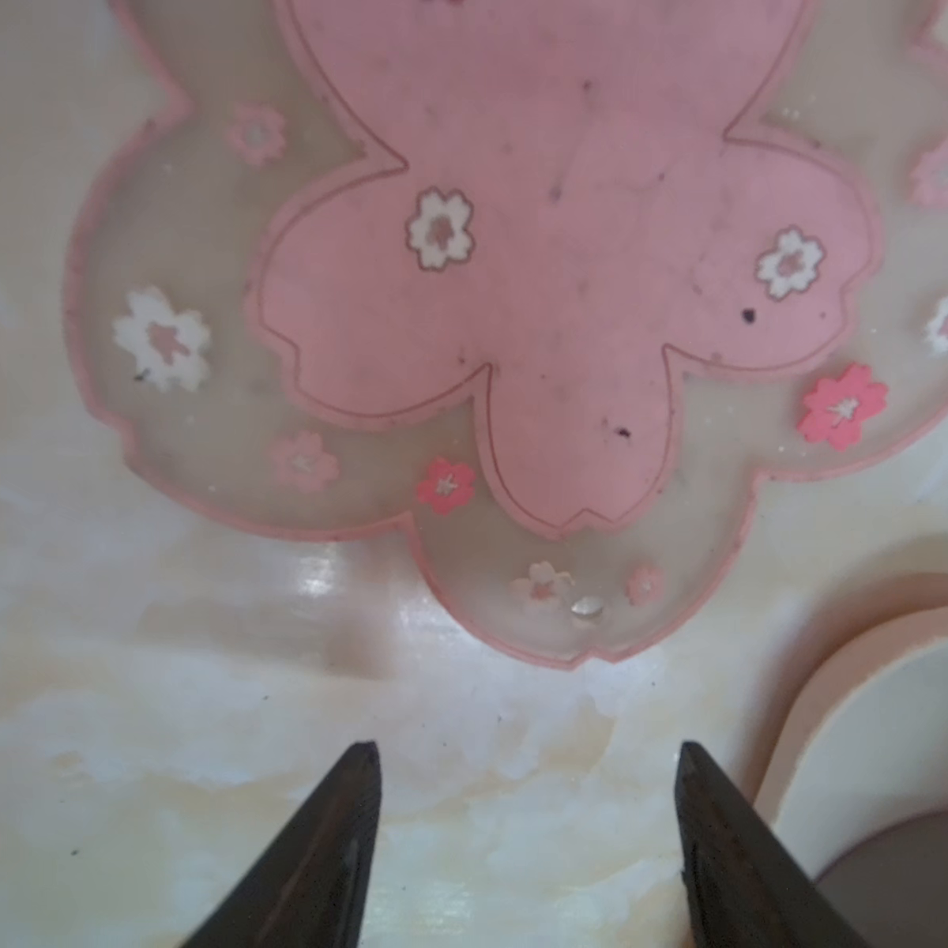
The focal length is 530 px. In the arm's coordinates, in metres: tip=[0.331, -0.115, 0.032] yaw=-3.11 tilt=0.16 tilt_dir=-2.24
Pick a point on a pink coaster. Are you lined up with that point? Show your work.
Pink coaster: pixel (614, 258)
Where the gripper would land: (519, 686)
Offset right in the picture ≈ 0.017 m
Offset up in the picture ≈ 0.080 m
Picture right, in the arm's axes = (cos(yaw), sin(yaw)) = (cos(-3.11), sin(-3.11)) = (-1.000, -0.032)
Picture up, in the arm's axes = (-sin(yaw), cos(yaw)) = (0.032, -1.000)
Move = offset right · picture right + offset up · picture up = 0.017 · (-1.000, -0.032) + 0.080 · (0.032, -1.000) = (-0.014, -0.081) m
Target = tip + move = (0.331, -0.115) + (-0.014, -0.081) = (0.317, -0.196) m
Length of the move = √((-0.014)² + (-0.081)²) = 0.082 m
Lined up (within 0.02 m)? 0.082 ≥ 0.02, so no
